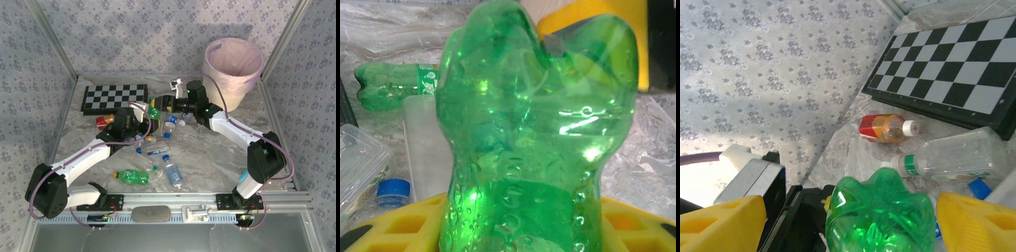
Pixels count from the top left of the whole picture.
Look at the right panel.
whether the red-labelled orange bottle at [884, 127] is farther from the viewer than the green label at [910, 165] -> Yes
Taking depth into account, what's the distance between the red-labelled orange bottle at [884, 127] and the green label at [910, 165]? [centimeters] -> Around 9.9 centimeters
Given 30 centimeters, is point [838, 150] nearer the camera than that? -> No
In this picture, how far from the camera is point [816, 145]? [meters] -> Around 0.709 meters
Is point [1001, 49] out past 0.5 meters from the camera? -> No
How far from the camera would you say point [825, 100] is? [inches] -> Around 26.6 inches
